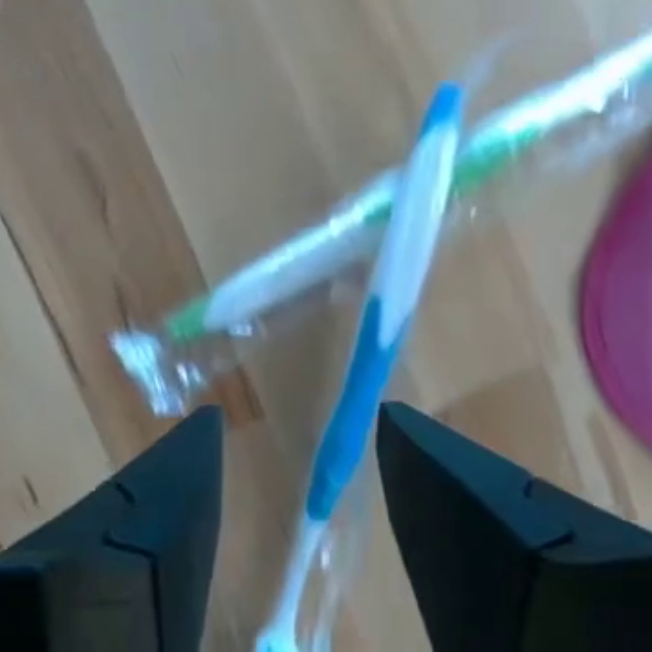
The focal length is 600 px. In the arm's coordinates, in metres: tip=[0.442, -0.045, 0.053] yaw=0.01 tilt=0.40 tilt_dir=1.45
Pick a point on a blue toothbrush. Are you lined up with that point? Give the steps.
Blue toothbrush: at (376, 341)
Where the gripper would land: (279, 393)
Gap right in the picture ~ 0.021 m
Gap up in the picture ~ 0.015 m
Picture right, in the arm's axes = (cos(yaw), sin(yaw)) = (cos(0.01), sin(0.01)) = (1.000, 0.010)
Picture up, in the arm's axes = (-sin(yaw), cos(yaw)) = (-0.010, 1.000)
Move = gap right * picture right + gap up * picture up = 0.021 * (1.000, 0.010) + 0.015 * (-0.010, 1.000) = (0.021, 0.015) m
New position = tip + move = (0.442, -0.045) + (0.021, 0.015) = (0.463, -0.030) m
Length of the move = sqrt(0.021**2 + 0.015**2) = 0.026 m
Lined up (within 0.02 m)? 0.026 >= 0.02, so no
